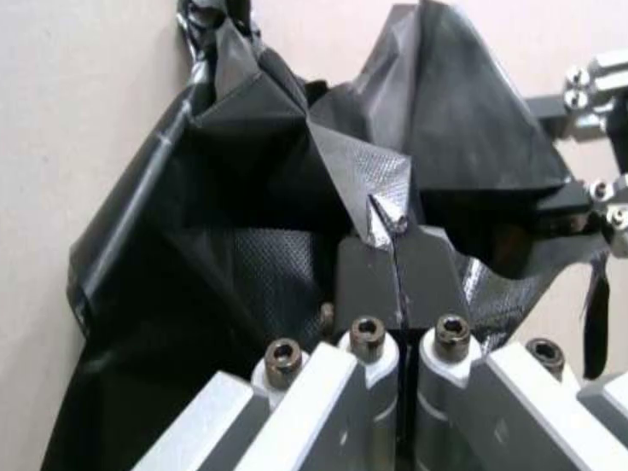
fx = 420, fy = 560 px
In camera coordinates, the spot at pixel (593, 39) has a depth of 55cm.
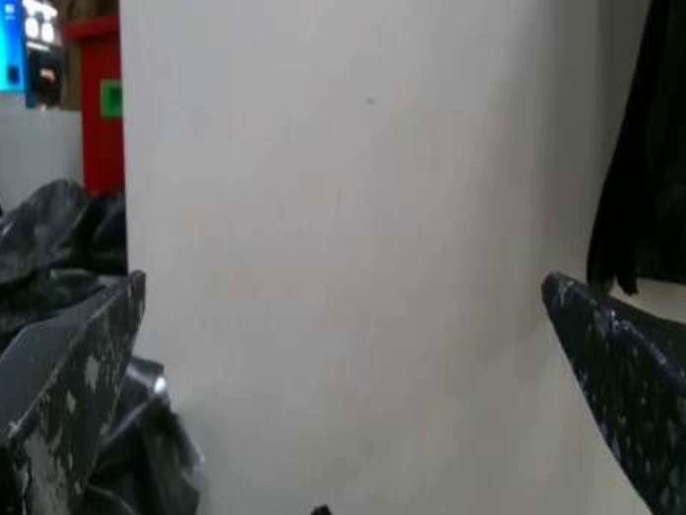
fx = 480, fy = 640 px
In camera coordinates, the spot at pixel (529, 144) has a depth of 45cm.
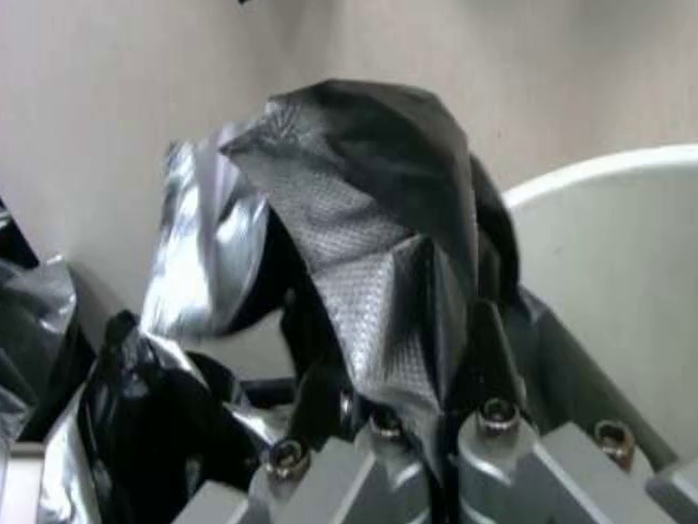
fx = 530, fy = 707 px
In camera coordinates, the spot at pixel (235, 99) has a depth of 47cm.
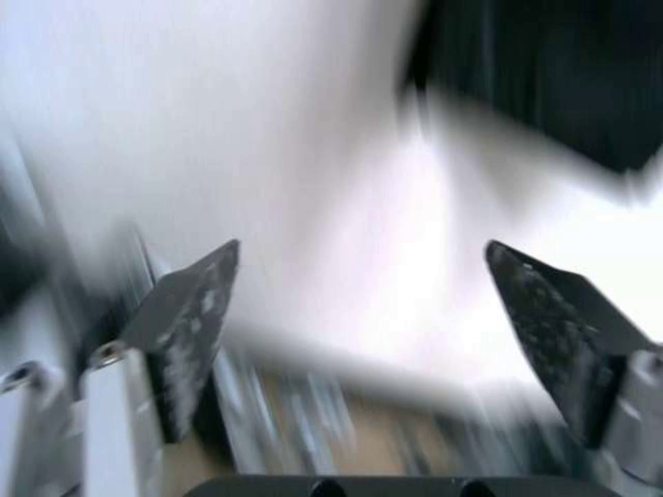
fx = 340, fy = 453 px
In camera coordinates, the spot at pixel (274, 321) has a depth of 50cm.
